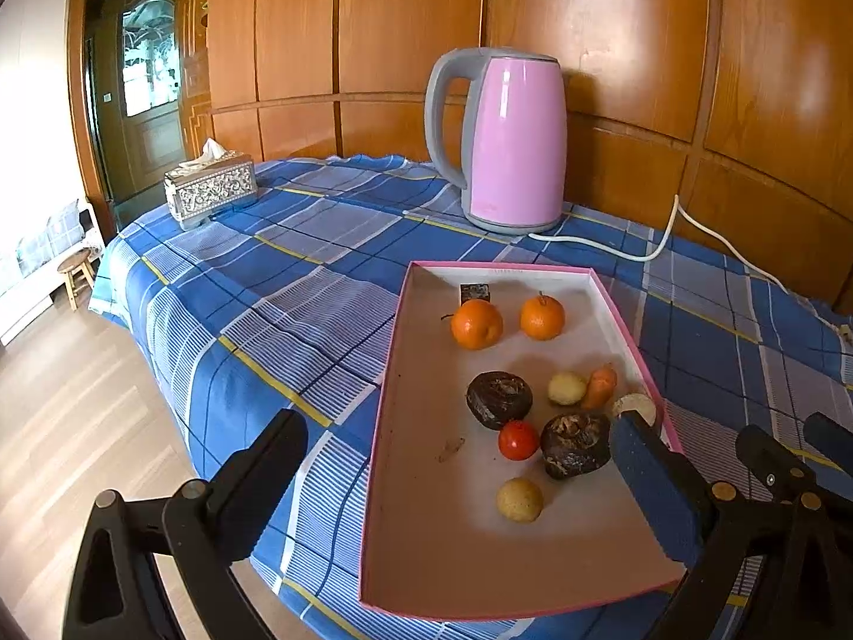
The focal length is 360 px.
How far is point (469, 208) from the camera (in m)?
0.485
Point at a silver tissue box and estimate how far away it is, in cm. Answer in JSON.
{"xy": [211, 185], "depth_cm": 50.3}
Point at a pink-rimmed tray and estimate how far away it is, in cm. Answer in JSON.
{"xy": [414, 513], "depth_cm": 18.4}
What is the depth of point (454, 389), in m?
0.262
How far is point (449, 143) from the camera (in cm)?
66.2
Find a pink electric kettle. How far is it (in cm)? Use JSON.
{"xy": [508, 141], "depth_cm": 40.8}
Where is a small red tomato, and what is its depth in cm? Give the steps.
Pixel: (518, 439)
Edges: (497, 440), (539, 440)
Size in the image = 539 − 497 = 42 px
Real size ≈ 2.5 cm
Distance = focal length × real size ÷ size in the image = 360 × 2.5 ÷ 42 = 21.4 cm
